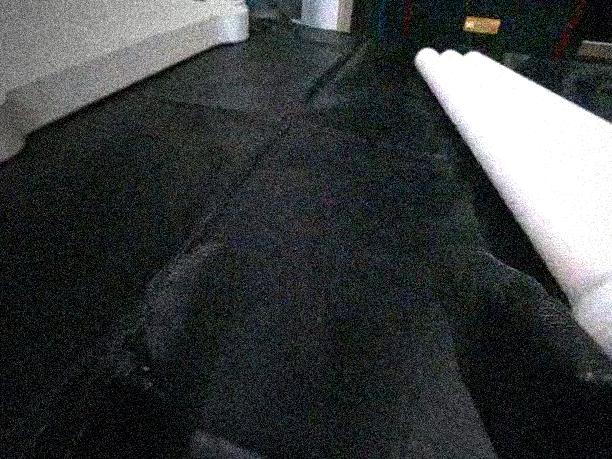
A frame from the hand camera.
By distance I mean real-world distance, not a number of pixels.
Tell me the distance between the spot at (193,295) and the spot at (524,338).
Approximately 64 mm

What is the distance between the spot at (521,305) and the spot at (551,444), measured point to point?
Approximately 24 mm

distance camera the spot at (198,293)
Approximately 76 mm

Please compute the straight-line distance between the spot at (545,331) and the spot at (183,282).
Approximately 69 mm

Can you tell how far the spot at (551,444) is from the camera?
Approximately 65 mm

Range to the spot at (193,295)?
Approximately 74 mm

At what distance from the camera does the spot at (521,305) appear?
Approximately 76 mm

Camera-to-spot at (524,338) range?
Approximately 72 mm

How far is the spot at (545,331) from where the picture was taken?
Approximately 70 mm

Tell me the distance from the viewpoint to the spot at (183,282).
Approximately 75 mm

